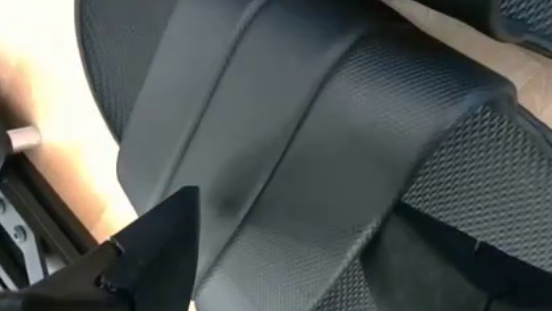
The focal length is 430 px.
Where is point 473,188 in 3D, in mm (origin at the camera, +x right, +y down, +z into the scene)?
(56, 9, 130)

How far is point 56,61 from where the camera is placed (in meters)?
0.208

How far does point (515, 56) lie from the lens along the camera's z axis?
0.124m

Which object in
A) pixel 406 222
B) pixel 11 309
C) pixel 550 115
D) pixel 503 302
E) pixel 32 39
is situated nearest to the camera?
pixel 11 309

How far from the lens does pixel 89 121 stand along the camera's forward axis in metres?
0.210

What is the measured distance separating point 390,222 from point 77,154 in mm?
182

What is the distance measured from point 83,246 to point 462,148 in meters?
0.105

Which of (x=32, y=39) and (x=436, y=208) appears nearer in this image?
(x=436, y=208)

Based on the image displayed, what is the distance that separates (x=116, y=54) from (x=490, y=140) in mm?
145

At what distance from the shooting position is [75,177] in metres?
0.223

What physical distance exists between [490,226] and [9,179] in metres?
0.228

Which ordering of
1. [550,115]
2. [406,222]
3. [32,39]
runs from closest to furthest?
[406,222] → [550,115] → [32,39]

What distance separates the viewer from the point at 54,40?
20.5 centimetres

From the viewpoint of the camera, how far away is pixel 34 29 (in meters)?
0.208

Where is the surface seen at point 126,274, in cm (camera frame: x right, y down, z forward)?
(-2.3, 1.8, 6.5)

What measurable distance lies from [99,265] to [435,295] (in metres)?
0.055

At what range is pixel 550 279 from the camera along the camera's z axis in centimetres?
6.8

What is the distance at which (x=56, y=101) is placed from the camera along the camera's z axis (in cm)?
21.4

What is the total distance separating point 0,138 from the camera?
21.0cm

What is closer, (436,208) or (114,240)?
(114,240)

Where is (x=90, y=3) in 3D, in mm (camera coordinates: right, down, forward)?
(-82, -67, 176)

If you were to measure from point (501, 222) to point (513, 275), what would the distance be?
2.70 inches

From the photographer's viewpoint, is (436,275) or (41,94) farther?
(41,94)
